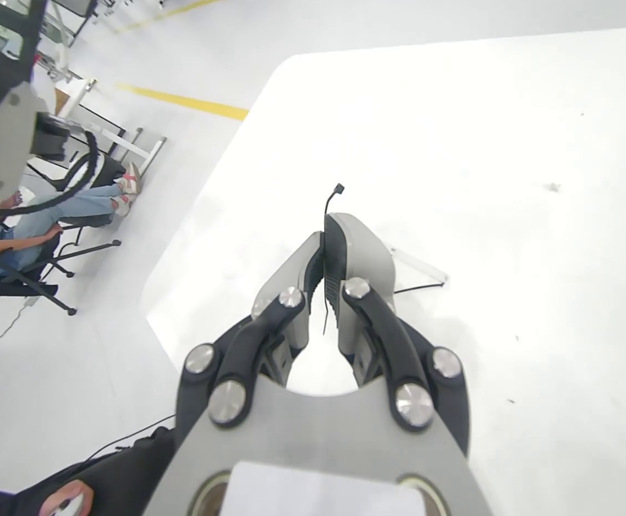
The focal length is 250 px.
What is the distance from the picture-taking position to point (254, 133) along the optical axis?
0.461 meters

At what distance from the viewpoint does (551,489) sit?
0.180 meters

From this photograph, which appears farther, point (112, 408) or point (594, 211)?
point (112, 408)

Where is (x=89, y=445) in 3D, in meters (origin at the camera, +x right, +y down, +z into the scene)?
(-1.313, 1.091, 1.652)

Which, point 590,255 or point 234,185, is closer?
point 590,255

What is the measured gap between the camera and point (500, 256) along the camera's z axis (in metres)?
0.220

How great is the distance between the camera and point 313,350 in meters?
0.294

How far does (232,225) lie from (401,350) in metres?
0.397

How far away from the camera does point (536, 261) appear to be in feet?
0.677

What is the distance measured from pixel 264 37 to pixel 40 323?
129.14 inches

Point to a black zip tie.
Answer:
(327, 207)

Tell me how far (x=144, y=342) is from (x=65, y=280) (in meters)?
1.567

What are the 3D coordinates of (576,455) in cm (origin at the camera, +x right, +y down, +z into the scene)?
(18.1, 13.3, 17.7)

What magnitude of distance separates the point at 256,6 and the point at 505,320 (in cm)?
316.5

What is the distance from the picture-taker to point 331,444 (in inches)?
2.26

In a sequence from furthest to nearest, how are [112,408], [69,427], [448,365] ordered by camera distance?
[69,427] → [112,408] → [448,365]

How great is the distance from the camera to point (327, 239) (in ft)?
0.367

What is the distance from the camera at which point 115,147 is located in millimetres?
2645
